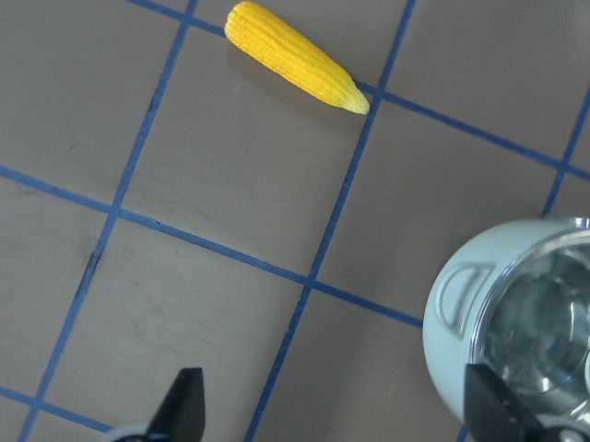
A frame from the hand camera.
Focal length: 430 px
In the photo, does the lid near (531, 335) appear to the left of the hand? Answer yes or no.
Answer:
no
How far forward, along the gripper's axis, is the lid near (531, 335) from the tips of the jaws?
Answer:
0.314 meters
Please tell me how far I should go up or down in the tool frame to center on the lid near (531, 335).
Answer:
down by 0.105 meters
